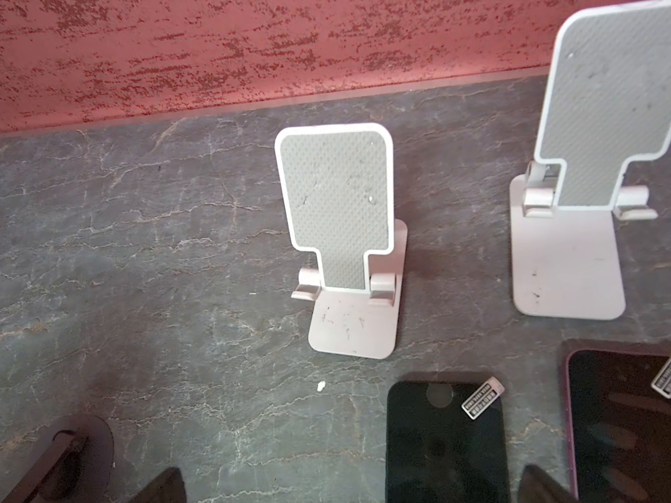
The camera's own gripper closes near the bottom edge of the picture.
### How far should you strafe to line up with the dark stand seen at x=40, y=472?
left by 0.219 metres

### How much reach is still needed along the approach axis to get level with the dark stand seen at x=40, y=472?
0.106 metres

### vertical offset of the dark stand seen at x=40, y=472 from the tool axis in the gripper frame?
down by 0.132 metres

